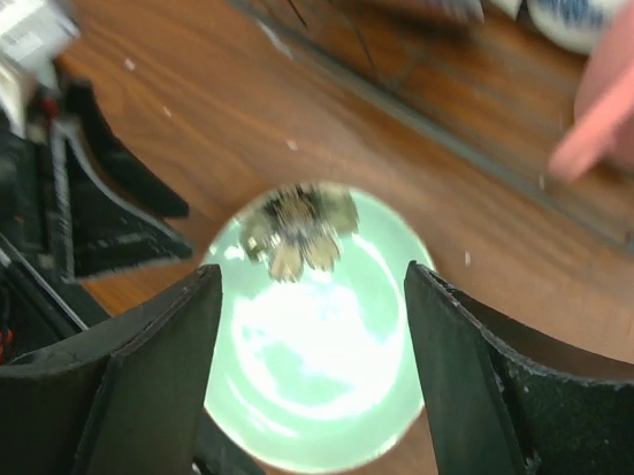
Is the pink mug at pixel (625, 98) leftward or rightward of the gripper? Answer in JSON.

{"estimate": "right"}

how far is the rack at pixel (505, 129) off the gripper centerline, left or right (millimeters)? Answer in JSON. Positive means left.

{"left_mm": -139}

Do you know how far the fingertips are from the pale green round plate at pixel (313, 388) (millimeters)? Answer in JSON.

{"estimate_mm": 206}

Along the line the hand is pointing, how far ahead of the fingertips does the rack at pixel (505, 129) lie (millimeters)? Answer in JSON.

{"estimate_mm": 179}

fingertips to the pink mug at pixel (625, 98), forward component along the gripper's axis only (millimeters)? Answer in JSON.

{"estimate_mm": 93}

